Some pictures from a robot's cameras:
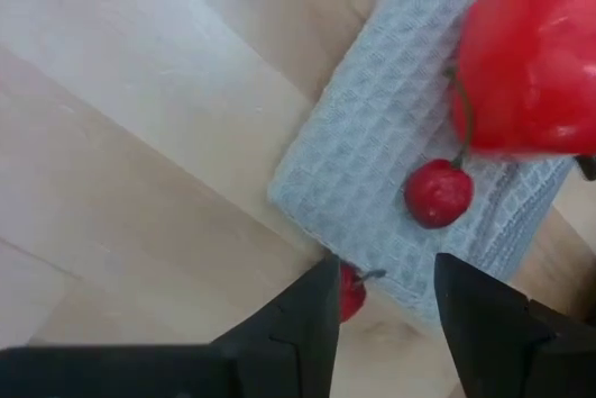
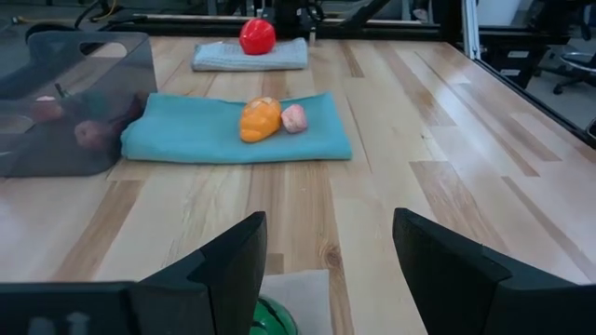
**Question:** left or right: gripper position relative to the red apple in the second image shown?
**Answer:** right

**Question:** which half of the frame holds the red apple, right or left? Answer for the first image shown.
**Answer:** right

